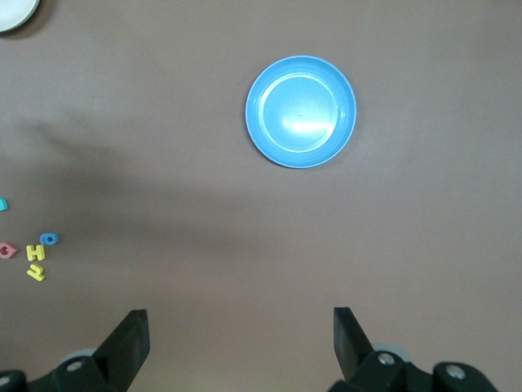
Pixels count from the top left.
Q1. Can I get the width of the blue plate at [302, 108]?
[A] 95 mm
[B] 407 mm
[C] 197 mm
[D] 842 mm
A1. C

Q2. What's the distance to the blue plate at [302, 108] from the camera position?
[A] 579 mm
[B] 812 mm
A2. A

